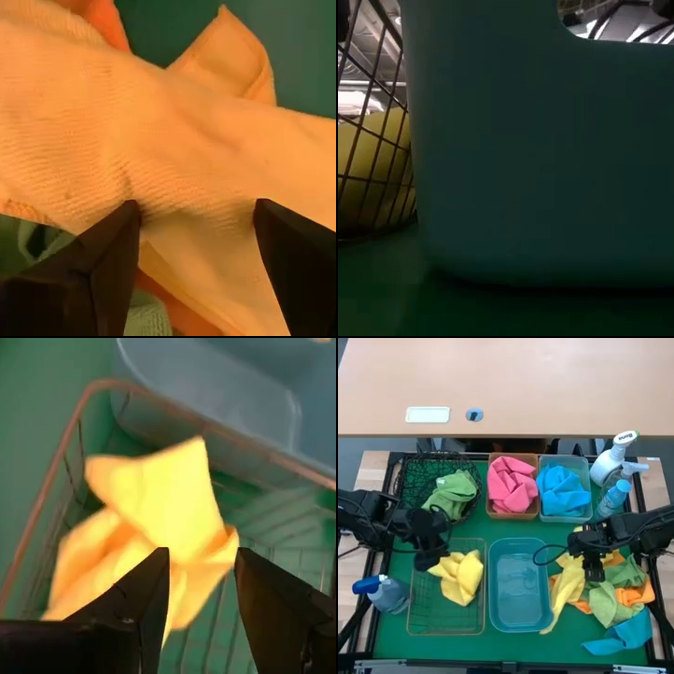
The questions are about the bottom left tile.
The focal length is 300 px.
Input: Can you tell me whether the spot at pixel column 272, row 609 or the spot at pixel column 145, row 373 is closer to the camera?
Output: spot at pixel column 272, row 609
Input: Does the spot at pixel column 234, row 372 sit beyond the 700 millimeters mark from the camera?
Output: no
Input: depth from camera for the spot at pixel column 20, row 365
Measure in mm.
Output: 295
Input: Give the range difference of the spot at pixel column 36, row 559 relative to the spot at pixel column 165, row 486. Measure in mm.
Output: 63
